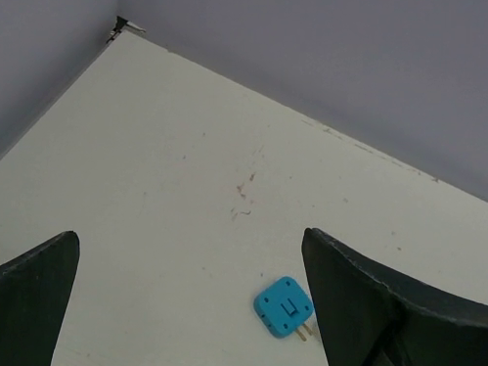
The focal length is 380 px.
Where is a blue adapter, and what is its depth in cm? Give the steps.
Location: (285, 306)
Opposite edges: (269, 286), (299, 327)
Size in pixels = √((299 − 269)² + (327 − 286)²) = 51 px
Real size ≈ 5.7 cm
Distance from the camera = focal length × real size / size in pixels = 380 × 5.7 / 51 = 42.5 cm
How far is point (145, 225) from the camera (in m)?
0.48
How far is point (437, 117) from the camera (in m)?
0.68
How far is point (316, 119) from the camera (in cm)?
75.4
